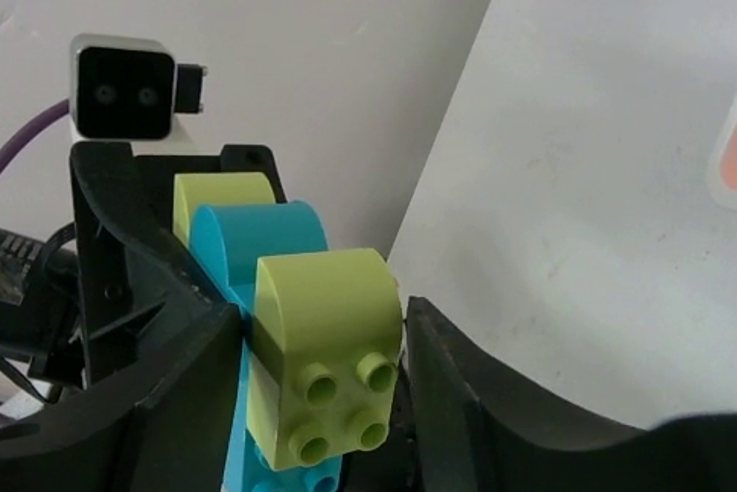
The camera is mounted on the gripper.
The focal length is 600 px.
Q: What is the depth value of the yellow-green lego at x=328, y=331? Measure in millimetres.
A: 136 millimetres
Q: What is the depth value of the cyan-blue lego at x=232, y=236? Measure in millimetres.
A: 167 millimetres
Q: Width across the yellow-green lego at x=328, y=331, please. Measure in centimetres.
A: 3.6 centimetres
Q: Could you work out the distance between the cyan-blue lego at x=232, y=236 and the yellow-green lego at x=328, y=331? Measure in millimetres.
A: 46 millimetres
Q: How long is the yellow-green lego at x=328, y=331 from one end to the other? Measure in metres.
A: 0.050 metres
